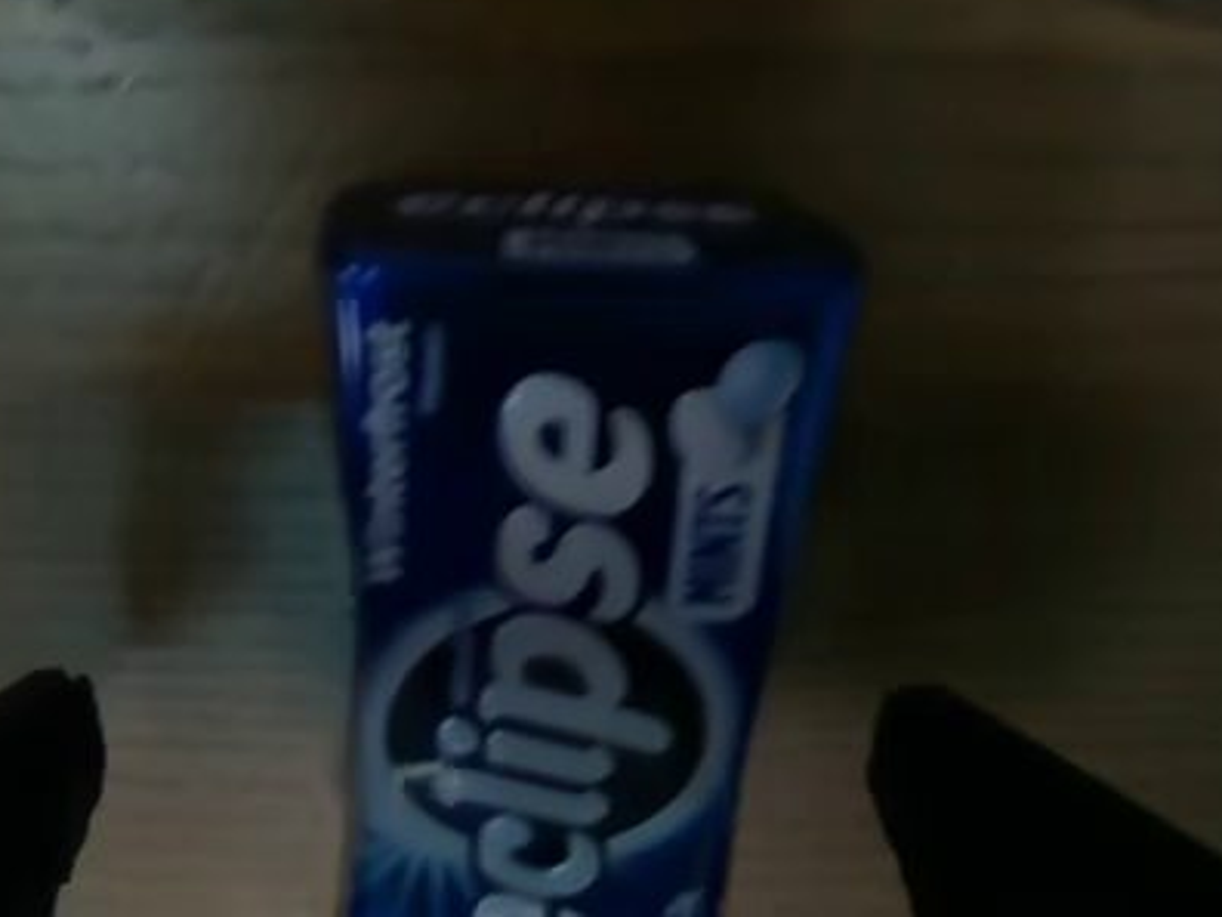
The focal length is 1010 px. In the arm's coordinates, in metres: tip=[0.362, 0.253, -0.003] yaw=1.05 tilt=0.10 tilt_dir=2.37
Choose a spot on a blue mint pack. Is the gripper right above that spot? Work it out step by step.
Blue mint pack: pixel (581, 578)
Where the gripper would land: (500, 681)
Error right in the image: about 0.005 m
Error up in the image: about 0.024 m
Image right, in the arm's axes = (cos(yaw), sin(yaw)) = (cos(1.05), sin(1.05)) = (0.498, 0.867)
Image up, in the arm's axes = (-sin(yaw), cos(yaw)) = (-0.867, 0.498)
Move = error right * image right + error up * image up = 0.005 * (0.498, 0.867) + 0.024 * (-0.867, 0.498) = (-0.018, 0.016) m
Goal = tip + move = (0.362, 0.253) + (-0.018, 0.016) = (0.344, 0.269) m
Distance to move = sqrt((-0.018)^2 + 0.016^2) = 0.024 m
Lined up (within 0.02 m)? 0.024 >= 0.02, so no
